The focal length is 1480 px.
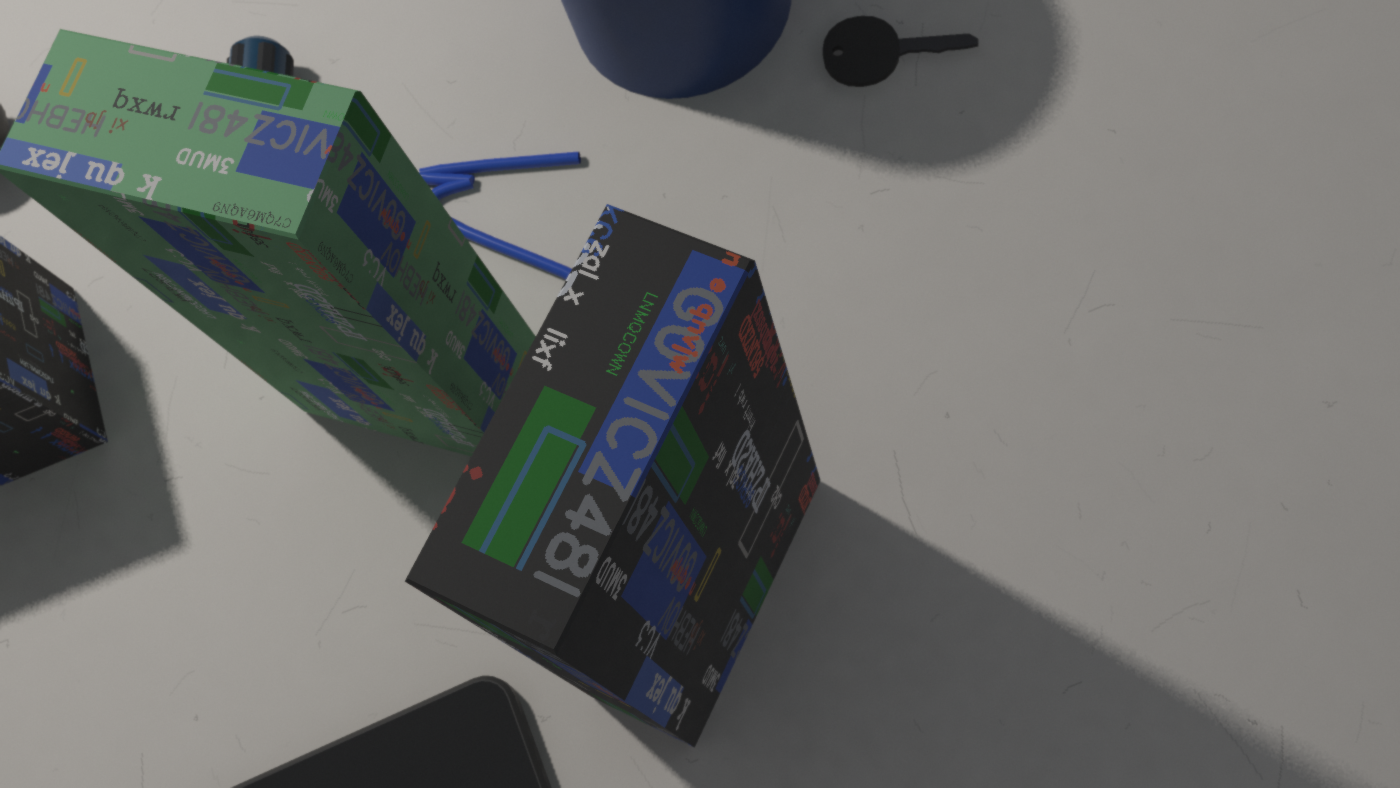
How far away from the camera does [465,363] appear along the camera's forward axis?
426mm

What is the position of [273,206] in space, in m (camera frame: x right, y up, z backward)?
(-0.094, 0.041, -0.326)

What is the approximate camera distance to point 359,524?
492mm

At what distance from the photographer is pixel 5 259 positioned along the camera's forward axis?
19.47 inches

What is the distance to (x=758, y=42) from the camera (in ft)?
1.691

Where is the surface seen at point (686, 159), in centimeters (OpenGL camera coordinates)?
(-0.5, 8.2, -51.8)

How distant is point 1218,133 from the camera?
19.26 inches

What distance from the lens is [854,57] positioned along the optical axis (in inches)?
20.37

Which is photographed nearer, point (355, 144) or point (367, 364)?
point (355, 144)

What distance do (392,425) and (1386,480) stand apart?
0.309 metres

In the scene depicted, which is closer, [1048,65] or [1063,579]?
[1063,579]

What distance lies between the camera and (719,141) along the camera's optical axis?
1.700 ft

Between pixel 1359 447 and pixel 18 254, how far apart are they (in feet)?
1.447

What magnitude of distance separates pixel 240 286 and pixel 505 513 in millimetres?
118

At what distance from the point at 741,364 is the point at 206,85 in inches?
5.46

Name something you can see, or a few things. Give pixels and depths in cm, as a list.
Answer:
- box [633,479]: 30.1 cm

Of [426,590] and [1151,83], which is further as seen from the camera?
[1151,83]

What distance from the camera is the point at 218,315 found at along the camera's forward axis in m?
0.413
